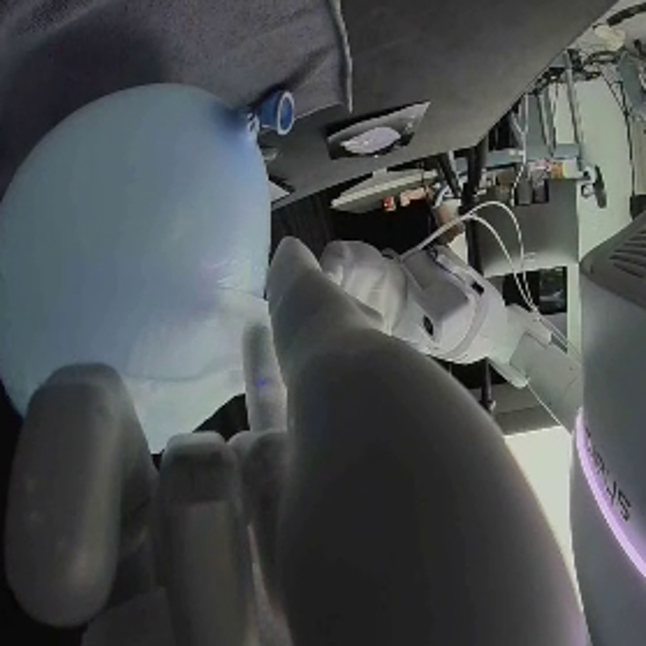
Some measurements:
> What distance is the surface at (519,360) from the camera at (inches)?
20.5
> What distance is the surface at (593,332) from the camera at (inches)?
7.5
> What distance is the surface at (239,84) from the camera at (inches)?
8.3
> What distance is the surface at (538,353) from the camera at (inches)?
19.5
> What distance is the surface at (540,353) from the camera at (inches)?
19.4
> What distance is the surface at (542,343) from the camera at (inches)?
19.6
